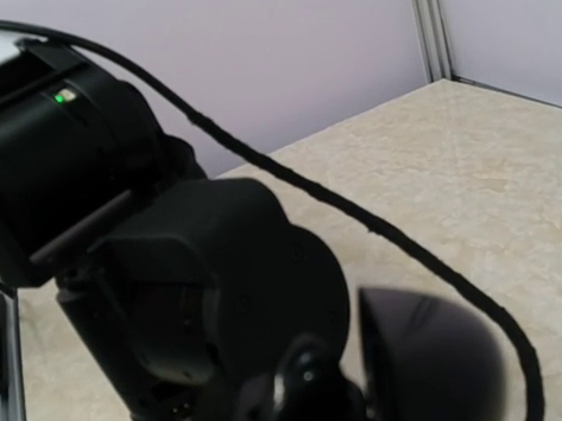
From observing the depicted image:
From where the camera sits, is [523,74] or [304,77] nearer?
[523,74]

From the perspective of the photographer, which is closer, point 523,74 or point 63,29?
point 63,29

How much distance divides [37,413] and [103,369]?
12.25 inches

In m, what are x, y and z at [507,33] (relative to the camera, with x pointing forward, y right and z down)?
(0.825, 0.326, -0.256)

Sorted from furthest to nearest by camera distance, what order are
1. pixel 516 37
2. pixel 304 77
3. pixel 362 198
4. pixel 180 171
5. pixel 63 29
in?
1. pixel 304 77
2. pixel 516 37
3. pixel 63 29
4. pixel 362 198
5. pixel 180 171

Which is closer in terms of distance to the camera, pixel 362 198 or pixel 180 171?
pixel 180 171

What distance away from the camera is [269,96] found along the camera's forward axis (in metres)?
0.900

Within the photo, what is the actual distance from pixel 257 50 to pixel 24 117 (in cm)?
69.2

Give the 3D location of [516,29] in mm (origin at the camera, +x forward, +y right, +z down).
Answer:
(805, 331, -258)

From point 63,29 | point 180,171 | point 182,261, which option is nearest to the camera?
point 182,261

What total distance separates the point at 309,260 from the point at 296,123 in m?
0.757

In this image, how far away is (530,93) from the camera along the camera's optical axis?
0.835 meters

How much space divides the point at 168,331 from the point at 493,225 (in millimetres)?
431

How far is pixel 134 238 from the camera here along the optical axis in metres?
0.187

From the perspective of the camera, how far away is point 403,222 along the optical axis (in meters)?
0.601

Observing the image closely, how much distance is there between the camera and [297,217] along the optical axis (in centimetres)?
67.4

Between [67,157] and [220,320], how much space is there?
90mm

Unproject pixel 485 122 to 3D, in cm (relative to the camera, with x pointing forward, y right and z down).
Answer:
(75.9, 26.4, -11.5)

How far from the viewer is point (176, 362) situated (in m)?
0.190

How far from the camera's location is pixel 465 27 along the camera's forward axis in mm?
909

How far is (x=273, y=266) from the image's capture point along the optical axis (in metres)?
0.181

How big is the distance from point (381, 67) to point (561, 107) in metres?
0.300

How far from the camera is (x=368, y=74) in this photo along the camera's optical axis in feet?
3.144
